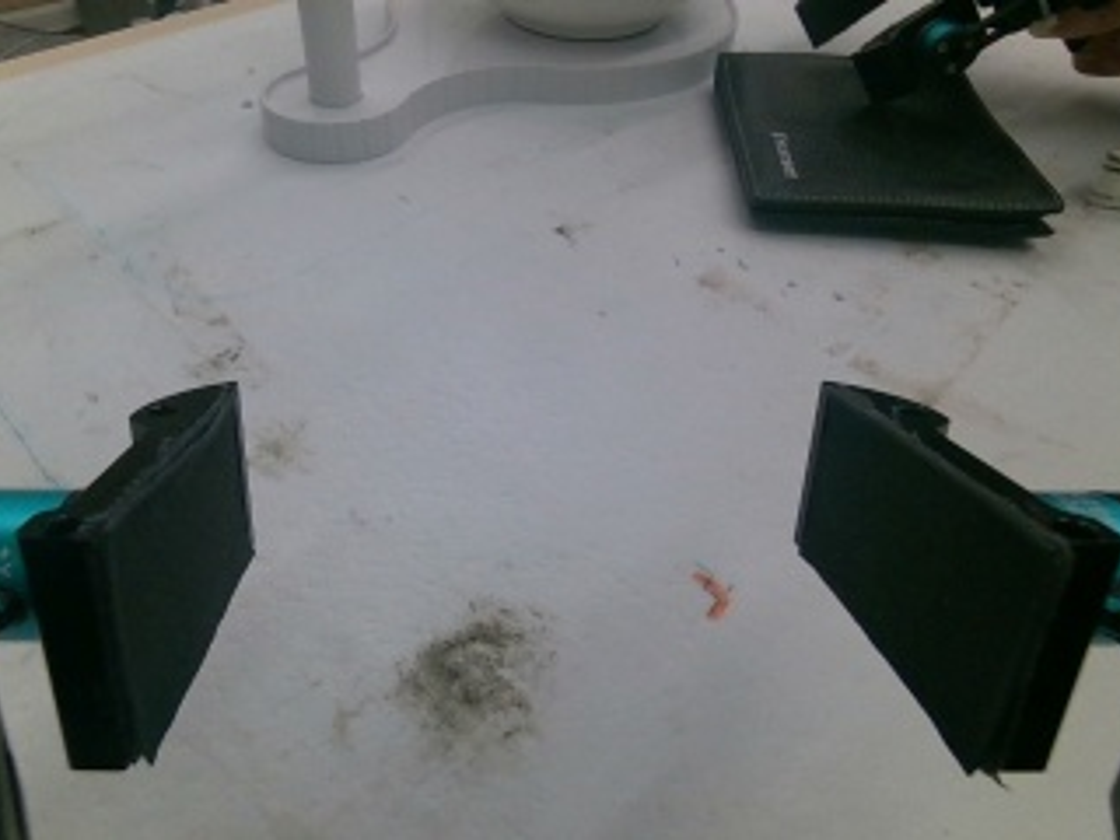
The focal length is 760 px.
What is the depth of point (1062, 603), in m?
0.066
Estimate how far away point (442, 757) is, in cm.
13.7
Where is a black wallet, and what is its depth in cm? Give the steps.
Pixel: (908, 166)
Edge pixels: (729, 138), (1020, 152)
Apparent size = sqrt((1020 - 729)^2 + (152 - 138)^2) = 291 px
Physical size: about 10.1 cm
Distance from the camera = focal length * physical size / apparent size = 760 * 10.1 / 291 = 26.4 cm
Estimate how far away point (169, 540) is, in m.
0.080
